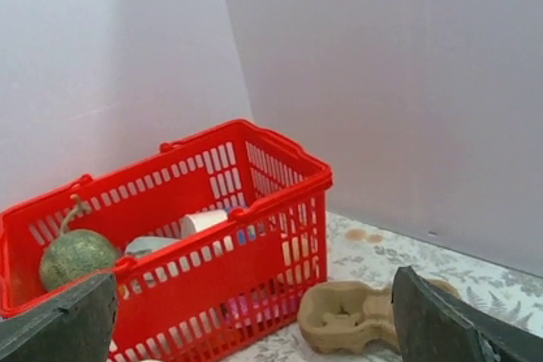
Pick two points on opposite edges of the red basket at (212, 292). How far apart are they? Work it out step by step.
True span ≈ 35.0 cm
Edges: (131, 166), (218, 358)
Apparent span = sqrt((218 - 131)^2 + (358 - 166)^2) = 211 px
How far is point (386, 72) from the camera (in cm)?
80.9
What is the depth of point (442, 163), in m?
0.818
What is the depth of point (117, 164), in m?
0.920
